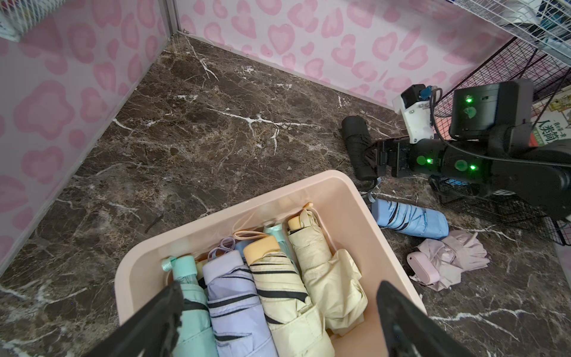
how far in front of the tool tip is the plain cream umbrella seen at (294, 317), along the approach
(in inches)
Approx. 3.0 inches.
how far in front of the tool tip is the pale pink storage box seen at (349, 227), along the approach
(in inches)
Approx. 6.9 inches.
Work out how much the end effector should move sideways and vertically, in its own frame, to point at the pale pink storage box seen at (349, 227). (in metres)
Move 0.107 metres to the right and 0.110 metres down.
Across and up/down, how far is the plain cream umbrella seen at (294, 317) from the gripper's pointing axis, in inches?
The alignment correction needed for the plain cream umbrella seen at (294, 317) in the tool frame is 0.7 inches to the right and 6.1 inches down.
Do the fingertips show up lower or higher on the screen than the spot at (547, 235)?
In the picture, the fingertips appear lower than the spot at (547, 235).
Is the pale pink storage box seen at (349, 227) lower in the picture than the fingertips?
No.
